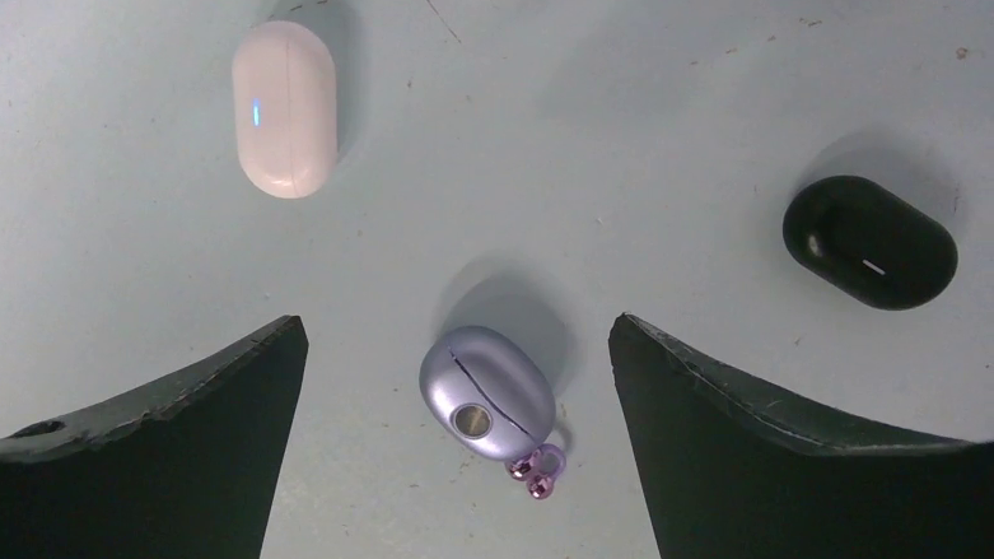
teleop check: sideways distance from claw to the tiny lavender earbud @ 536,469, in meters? 0.037 to the right
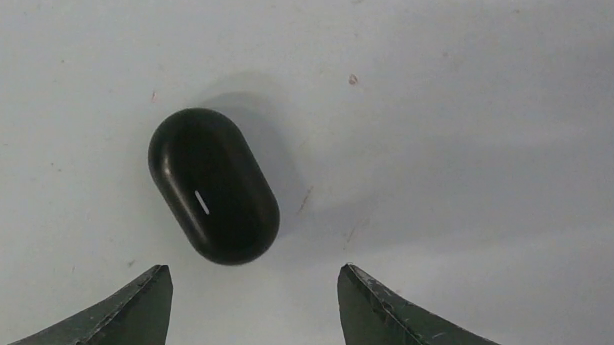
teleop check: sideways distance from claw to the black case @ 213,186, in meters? 0.016 to the left
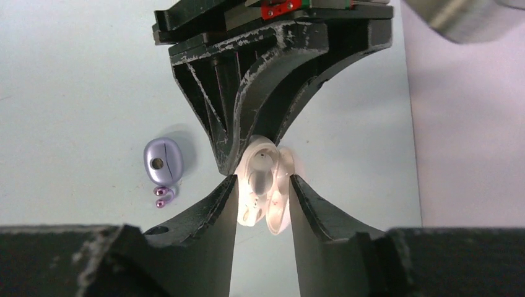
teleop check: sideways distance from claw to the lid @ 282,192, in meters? 0.011 to the right
